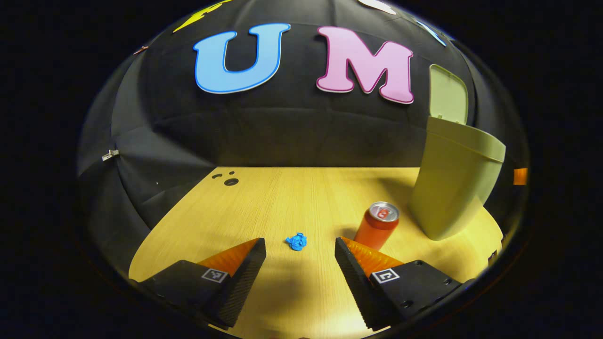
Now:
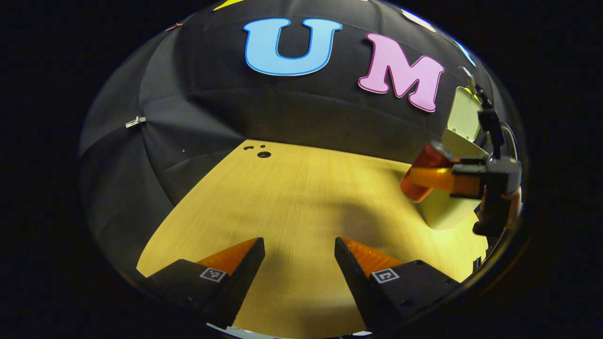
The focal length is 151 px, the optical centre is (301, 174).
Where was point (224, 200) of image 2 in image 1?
[186, 235]
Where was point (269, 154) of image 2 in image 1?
[237, 181]
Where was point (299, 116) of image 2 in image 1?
[261, 134]
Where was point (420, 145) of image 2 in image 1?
[406, 144]
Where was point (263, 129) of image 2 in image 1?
[229, 154]
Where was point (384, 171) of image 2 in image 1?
[368, 181]
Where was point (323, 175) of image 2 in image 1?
[293, 198]
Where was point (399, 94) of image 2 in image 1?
[367, 89]
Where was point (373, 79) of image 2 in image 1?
[334, 77]
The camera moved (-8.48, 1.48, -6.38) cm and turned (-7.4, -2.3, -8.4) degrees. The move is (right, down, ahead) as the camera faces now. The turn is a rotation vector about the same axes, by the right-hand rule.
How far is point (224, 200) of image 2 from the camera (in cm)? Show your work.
In image 1: (186, 235)
Lens distortion: too large to triangulate
Depth ≈ 33.9 cm
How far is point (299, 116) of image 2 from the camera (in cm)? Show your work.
In image 1: (261, 134)
Lens distortion: too large to triangulate
Depth ≈ 53.6 cm
